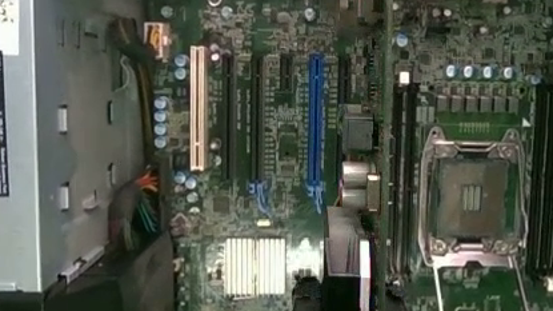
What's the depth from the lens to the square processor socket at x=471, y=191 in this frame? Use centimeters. 38.2 centimeters
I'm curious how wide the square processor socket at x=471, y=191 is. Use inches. 2.0 inches
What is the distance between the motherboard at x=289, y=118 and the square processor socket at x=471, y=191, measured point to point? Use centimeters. 14.2 centimeters
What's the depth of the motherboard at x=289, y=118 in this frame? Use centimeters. 37.5 centimeters
